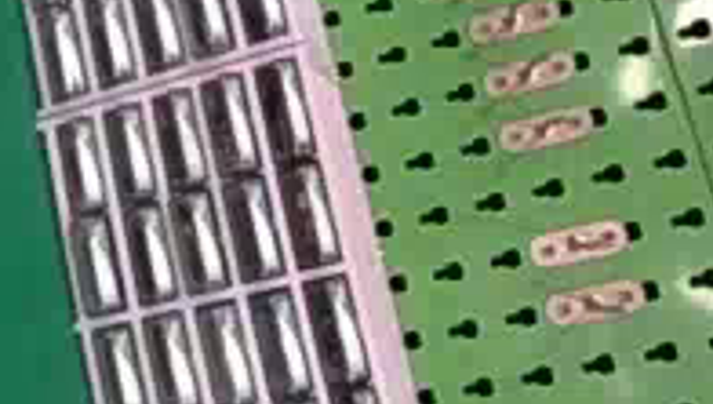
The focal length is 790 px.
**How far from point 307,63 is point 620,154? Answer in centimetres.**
~28.4cm

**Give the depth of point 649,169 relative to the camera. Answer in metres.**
I'd say 0.683m.

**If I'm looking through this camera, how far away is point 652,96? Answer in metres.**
I'd estimate 0.686m.

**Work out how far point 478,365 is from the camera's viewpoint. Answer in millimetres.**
702mm or so.

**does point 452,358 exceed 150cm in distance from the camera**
Nope.

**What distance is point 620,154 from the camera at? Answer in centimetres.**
Estimated at 68.7cm.

